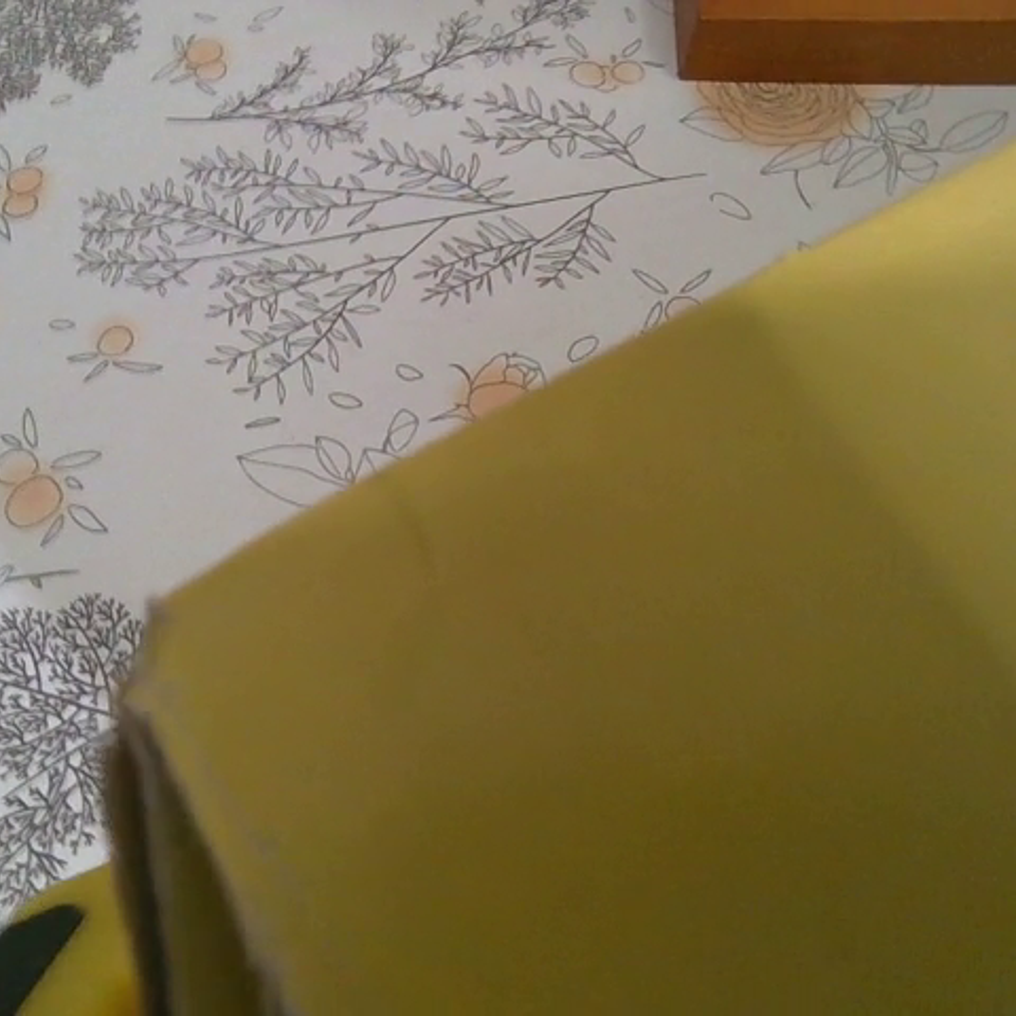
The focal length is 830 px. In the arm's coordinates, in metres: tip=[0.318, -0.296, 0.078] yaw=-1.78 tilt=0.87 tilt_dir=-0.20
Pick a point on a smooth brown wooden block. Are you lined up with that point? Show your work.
Smooth brown wooden block: pixel (731, 41)
Going straight down, the gripper lands at: (409, 834)
Error right in the image ≈ 0.083 m
Error up in the image ≈ 0.182 m
Image right, in the arm's axes = (cos(yaw), sin(yaw)) = (cos(-1.78), sin(-1.78)) = (-0.208, -0.978)
Image up, in the arm's axes = (-sin(yaw), cos(yaw)) = (0.978, -0.208)
Move = error right × image right + error up × image up = 0.083 × (-0.208, -0.978) + 0.182 × (0.978, -0.208) = (0.161, -0.119) m
Target = tip + move = (0.318, -0.296) + (0.161, -0.119) = (0.479, -0.415) m
Distance to move = √(0.161² + (-0.119)²) = 0.200 m
Lined up (within 0.02 m)? 0.200 ≥ 0.02, so no
